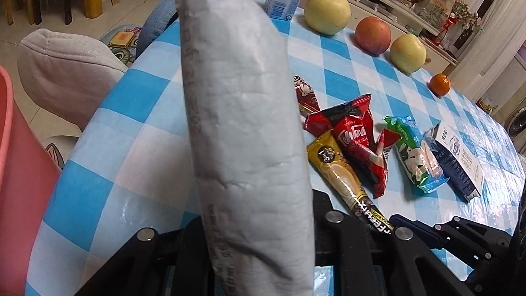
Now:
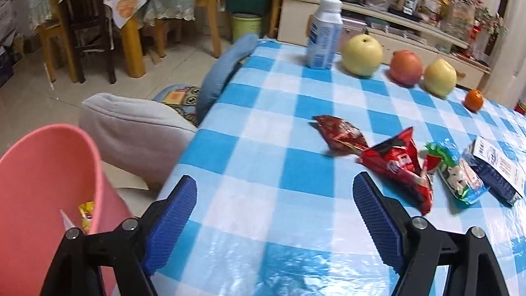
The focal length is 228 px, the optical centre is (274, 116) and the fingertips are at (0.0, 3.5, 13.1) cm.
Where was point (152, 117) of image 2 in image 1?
[83, 54]
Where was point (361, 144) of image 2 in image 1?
[311, 104]
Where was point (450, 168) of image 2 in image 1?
[409, 148]
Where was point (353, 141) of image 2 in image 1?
[302, 99]
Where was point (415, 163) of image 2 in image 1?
[369, 137]
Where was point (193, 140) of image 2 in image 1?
[120, 80]
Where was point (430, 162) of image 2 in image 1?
[387, 138]
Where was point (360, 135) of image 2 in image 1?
[311, 93]
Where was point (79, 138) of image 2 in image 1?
[2, 78]
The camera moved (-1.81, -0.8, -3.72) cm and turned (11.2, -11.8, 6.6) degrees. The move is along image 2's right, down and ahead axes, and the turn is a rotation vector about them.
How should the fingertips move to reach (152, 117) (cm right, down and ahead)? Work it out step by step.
Match in image 1: (83, 54)
Lens distortion: too large to triangulate
Depth: about 26.0 cm
Right of the camera: about -15.5 cm
Down from the camera: about 0.1 cm
From the fingertips = (right, down, depth) - fingertips = (-15.5, 0.1, 26.0) - (0.0, 3.5, 13.1) = (-15.5, -3.4, 12.9) cm
Would closing now pinch that exact spot? no
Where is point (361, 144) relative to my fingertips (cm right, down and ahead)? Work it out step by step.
Match in image 1: (311, 104)
Lens distortion: small
Without the rotation = (311, 104) rotated by (-11.2, 11.8, -6.6) degrees = (363, 142)
Parallax in x = 363 - 361 = 2 px, too small to triangulate
Depth: about 24.4 cm
Right of the camera: about 9.8 cm
Down from the camera: about 3.1 cm
From the fingertips = (right, down, depth) - fingertips = (9.8, 3.1, 24.4) - (0.0, 3.5, 13.1) = (9.8, -0.4, 11.3) cm
Would closing now pinch that exact spot? no
